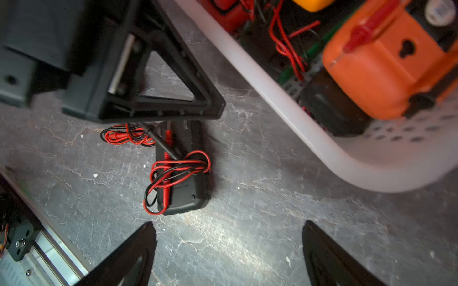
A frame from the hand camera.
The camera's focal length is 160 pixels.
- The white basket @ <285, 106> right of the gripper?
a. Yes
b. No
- a
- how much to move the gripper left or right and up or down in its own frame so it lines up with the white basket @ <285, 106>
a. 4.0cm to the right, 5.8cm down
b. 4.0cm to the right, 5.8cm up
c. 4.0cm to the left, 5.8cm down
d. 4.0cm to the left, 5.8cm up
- b
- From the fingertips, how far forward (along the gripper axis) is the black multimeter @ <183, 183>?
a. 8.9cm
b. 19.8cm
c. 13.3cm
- a
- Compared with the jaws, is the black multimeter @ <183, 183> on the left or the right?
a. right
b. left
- b
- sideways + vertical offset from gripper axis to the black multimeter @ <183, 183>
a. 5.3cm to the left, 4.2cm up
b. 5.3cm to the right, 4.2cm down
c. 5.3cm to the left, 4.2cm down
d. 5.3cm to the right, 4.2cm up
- c
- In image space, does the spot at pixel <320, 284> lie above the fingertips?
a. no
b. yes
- a
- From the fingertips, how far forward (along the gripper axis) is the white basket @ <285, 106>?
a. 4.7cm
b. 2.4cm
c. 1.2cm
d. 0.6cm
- a
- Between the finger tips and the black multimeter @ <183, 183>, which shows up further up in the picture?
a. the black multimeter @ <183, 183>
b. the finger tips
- a
